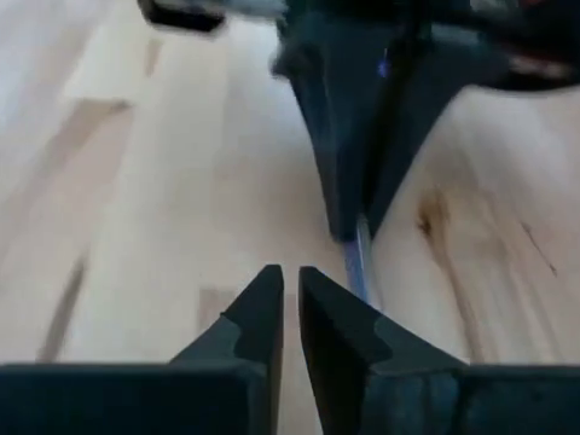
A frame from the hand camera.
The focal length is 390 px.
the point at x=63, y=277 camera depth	14.0 cm.
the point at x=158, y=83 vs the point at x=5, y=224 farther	The point at x=158, y=83.
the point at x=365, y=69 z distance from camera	13.4 cm.
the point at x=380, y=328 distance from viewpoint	7.1 cm.
